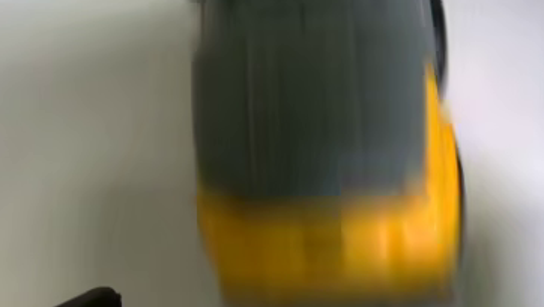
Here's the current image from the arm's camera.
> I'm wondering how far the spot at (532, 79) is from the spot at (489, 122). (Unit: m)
0.019m
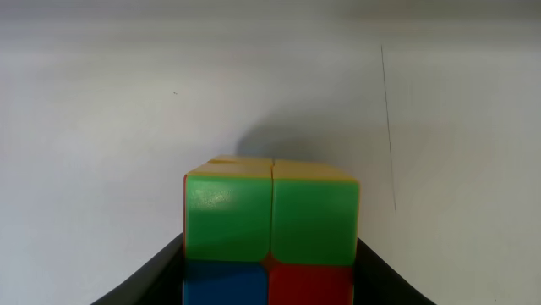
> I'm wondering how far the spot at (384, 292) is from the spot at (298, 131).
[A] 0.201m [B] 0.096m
B
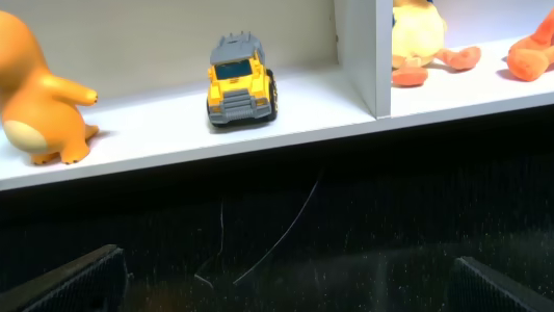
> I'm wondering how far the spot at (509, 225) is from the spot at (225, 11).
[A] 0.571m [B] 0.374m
B
